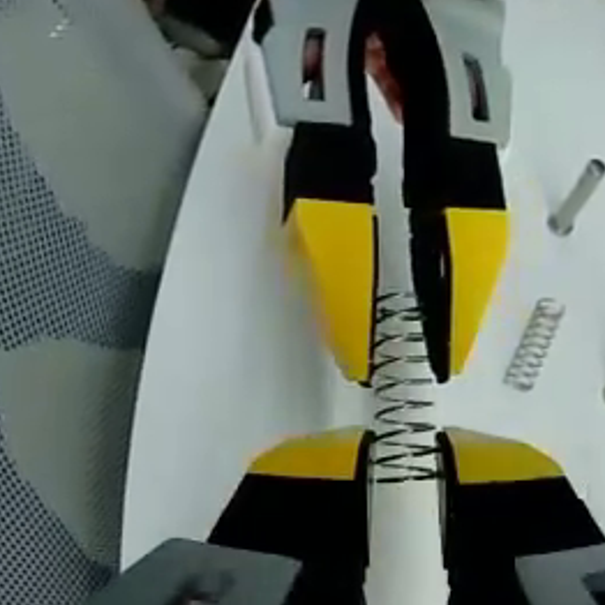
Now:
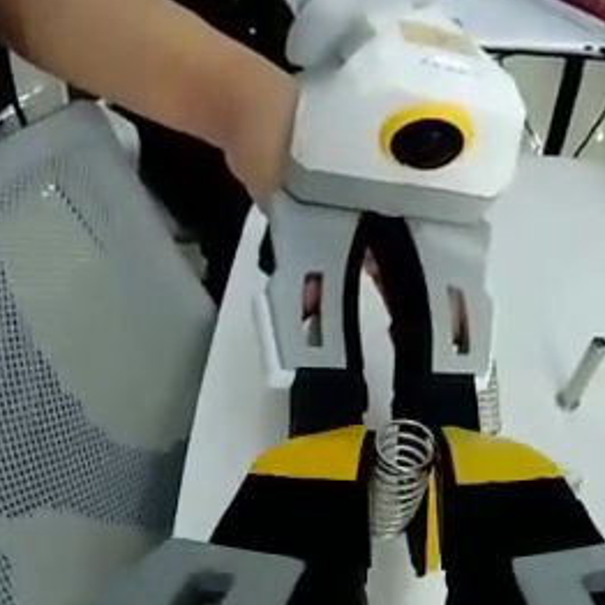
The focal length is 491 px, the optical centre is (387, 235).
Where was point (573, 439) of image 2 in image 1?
[563, 268]
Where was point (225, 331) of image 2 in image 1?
[216, 134]
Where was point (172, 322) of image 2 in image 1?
[160, 128]
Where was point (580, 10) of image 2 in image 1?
out of view
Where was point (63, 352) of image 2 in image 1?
[52, 161]
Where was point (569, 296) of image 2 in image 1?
[576, 122]
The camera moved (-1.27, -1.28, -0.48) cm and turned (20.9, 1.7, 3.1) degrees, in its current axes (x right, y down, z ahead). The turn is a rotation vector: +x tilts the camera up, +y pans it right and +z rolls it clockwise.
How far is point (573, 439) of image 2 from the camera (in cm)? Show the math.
In image 1: (563, 268)
Lens distortion: too large to triangulate
Depth ~ 28.2 cm
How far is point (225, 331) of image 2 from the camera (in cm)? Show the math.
In image 1: (216, 134)
Lens distortion: too large to triangulate
Depth ~ 33.0 cm
